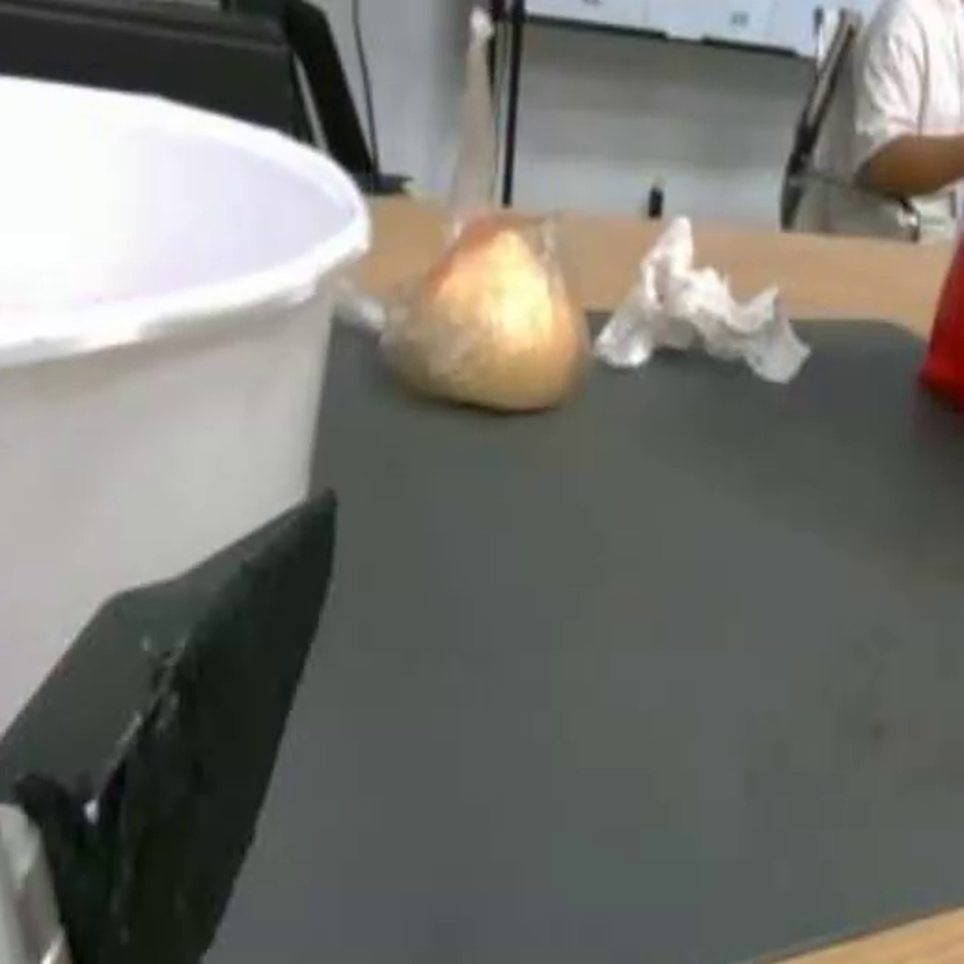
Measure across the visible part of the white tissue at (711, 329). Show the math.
True span ≈ 9.8 cm
Endpoints: (635, 284), (792, 377)
Span in pixels = √((792 - 635)² + (377 - 284)²) = 182 px
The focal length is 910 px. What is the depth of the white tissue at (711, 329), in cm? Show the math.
Depth = focal length × true span / span in pixels = 910 × 9.8 / 182 = 49.0 cm
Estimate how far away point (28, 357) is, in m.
0.148
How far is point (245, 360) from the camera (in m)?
0.195
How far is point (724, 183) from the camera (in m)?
3.203
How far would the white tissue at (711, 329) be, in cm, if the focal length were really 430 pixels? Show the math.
Depth = focal length × true span / span in pixels = 430 × 9.8 / 182 = 23.2 cm
